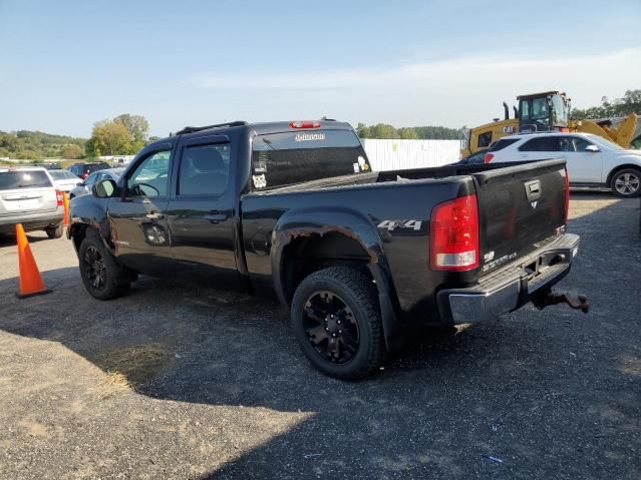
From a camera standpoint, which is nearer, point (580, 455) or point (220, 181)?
point (580, 455)

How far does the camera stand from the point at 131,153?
79332mm

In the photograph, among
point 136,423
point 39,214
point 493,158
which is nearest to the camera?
point 136,423

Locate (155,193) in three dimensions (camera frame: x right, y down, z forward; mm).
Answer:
(-1628, -457, 5029)

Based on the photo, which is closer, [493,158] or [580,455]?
[580,455]

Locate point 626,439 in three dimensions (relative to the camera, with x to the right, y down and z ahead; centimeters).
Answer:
(163, 106, 270)

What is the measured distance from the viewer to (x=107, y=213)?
18.3 feet

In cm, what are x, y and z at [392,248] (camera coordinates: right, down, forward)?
(45, 5, 314)

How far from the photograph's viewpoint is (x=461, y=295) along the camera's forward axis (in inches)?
116

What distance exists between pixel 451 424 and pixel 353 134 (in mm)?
3241

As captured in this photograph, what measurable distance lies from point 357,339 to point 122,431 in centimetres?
161

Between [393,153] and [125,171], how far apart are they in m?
23.0

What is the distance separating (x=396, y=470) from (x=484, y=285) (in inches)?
46.3

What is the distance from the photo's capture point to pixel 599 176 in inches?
504

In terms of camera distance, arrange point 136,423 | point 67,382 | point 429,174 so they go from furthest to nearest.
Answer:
point 429,174 → point 67,382 → point 136,423

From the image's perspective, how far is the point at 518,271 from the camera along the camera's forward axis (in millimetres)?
3300

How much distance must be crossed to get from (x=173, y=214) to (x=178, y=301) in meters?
1.49

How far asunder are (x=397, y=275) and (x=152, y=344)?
2.54 meters

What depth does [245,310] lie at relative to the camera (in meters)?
5.34

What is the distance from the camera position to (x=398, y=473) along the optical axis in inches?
101

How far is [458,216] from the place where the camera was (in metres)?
2.90

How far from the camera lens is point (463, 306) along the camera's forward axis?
2.95 metres

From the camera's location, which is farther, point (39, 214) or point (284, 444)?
point (39, 214)
